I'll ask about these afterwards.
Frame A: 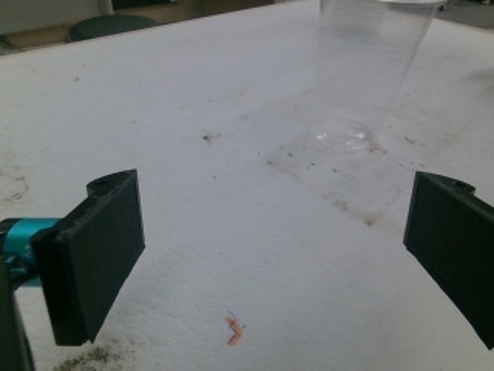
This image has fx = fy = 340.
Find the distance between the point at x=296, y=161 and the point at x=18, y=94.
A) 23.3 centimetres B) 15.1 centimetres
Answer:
A) 23.3 centimetres
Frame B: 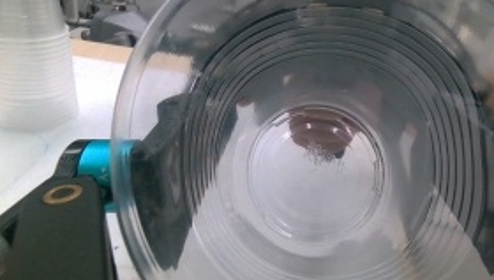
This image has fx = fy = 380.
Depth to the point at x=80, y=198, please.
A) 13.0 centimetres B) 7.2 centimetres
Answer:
B) 7.2 centimetres
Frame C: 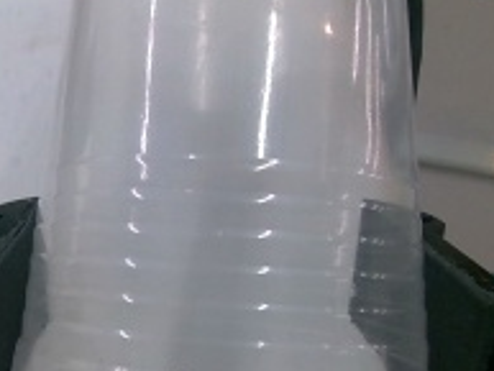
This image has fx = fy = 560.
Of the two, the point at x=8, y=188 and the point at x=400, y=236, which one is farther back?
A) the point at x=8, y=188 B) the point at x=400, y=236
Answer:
A) the point at x=8, y=188
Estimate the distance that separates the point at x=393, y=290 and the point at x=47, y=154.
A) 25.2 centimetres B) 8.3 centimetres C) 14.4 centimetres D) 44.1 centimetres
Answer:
A) 25.2 centimetres
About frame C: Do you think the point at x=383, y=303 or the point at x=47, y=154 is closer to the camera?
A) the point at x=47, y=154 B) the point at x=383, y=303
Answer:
B) the point at x=383, y=303
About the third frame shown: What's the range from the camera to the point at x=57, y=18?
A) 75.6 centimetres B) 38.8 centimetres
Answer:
B) 38.8 centimetres
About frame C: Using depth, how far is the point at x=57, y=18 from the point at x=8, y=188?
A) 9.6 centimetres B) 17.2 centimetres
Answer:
B) 17.2 centimetres
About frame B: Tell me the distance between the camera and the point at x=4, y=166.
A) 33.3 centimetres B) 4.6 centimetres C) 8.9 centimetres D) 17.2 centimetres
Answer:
A) 33.3 centimetres
